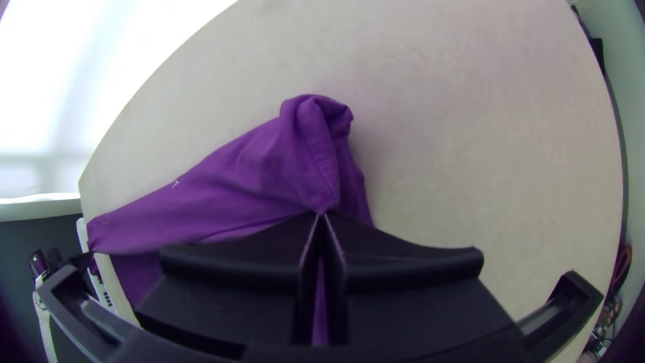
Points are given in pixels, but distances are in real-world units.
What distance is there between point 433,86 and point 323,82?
0.08 m

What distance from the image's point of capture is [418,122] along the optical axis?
152 mm

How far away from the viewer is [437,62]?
14.6cm

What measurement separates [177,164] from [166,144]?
35 mm

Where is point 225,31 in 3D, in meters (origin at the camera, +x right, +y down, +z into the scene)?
(-0.105, -0.131, 0.207)

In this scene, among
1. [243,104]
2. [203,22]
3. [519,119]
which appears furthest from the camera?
[203,22]

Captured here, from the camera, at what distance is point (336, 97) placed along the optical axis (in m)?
0.17

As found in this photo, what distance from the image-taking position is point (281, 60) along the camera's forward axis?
185mm

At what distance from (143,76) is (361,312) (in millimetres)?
407

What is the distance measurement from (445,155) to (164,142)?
294mm

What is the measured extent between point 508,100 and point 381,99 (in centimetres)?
10.3

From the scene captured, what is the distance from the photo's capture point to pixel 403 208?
15.5cm

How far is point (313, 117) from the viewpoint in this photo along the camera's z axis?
0.12 m

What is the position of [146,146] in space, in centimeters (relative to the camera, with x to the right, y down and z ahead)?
(-24.4, -1.0, 25.1)

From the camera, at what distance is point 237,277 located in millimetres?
36

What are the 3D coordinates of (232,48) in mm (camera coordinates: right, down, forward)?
(-92, -106, 203)

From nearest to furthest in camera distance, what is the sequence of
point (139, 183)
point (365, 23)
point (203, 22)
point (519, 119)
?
1. point (519, 119)
2. point (365, 23)
3. point (203, 22)
4. point (139, 183)

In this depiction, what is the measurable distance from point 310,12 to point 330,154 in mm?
140

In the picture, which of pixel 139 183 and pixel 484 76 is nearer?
pixel 484 76

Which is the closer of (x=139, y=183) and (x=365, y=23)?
(x=365, y=23)

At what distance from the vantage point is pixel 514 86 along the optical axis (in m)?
0.13

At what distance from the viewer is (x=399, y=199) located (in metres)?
0.16

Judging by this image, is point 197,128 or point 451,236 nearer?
point 451,236
